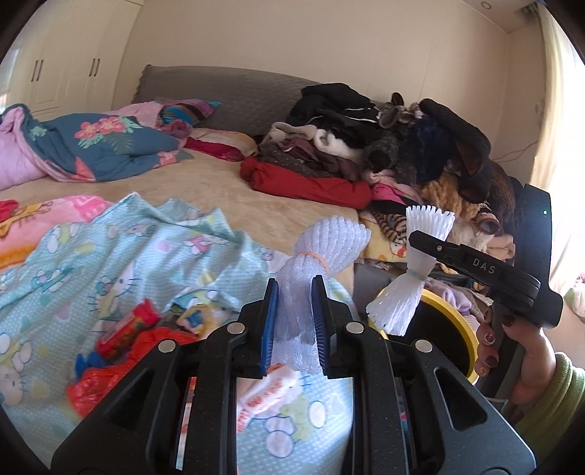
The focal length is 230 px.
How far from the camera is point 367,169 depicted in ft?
3.044

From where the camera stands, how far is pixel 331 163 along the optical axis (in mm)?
956

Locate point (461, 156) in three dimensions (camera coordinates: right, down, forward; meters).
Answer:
(0.677, -0.305, 0.675)

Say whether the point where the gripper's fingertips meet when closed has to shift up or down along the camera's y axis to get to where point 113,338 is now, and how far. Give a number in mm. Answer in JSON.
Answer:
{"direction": "down", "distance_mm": 78}

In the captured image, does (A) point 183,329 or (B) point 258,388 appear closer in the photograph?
(B) point 258,388

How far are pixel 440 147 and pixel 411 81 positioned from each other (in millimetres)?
964

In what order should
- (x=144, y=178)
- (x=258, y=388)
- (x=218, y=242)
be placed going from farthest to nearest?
1. (x=144, y=178)
2. (x=218, y=242)
3. (x=258, y=388)

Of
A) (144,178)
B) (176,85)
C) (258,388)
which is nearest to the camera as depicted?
(258,388)

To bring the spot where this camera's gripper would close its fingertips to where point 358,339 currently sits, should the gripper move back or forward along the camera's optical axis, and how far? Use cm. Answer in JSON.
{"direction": "back", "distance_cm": 6.4}

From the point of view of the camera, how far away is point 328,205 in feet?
2.806

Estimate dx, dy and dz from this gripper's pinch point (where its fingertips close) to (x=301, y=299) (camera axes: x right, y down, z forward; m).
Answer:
(0.005, -0.001, -0.019)

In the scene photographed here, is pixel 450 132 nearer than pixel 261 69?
Yes

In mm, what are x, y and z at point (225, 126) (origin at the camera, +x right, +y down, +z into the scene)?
(-470, -747, 1420)

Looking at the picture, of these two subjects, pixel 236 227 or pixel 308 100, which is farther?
pixel 308 100

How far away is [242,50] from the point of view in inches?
54.08

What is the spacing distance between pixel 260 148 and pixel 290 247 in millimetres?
537

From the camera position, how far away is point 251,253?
40.7 centimetres

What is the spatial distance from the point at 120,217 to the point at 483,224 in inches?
47.75

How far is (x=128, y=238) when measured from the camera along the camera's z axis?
315mm

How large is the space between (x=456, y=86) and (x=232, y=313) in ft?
6.825

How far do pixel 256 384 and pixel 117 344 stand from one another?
0.154 meters

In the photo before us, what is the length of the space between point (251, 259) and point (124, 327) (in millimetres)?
248

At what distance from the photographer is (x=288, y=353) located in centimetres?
10.2

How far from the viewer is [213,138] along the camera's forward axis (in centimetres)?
124.4

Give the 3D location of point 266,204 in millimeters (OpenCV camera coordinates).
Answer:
(-82, -93, 729)

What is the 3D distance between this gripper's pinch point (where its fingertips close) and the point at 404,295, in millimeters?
148

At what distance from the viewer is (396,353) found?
0.216 ft
